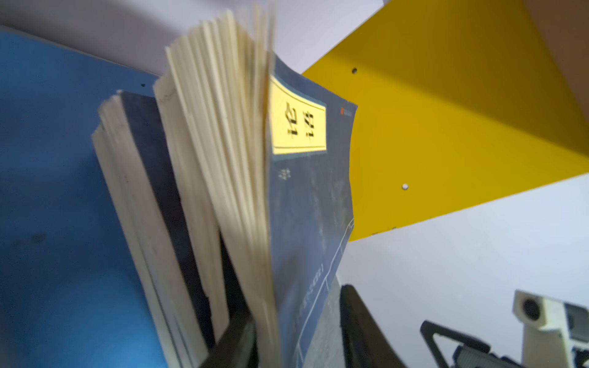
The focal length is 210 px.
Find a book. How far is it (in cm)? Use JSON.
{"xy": [267, 125], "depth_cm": 7.0}
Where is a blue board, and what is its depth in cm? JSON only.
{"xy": [76, 317], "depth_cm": 9.5}
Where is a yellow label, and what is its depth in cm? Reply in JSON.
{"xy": [297, 116], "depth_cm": 10.3}
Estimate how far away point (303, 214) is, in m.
0.103
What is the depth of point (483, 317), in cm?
48.4
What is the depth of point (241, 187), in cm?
6.4
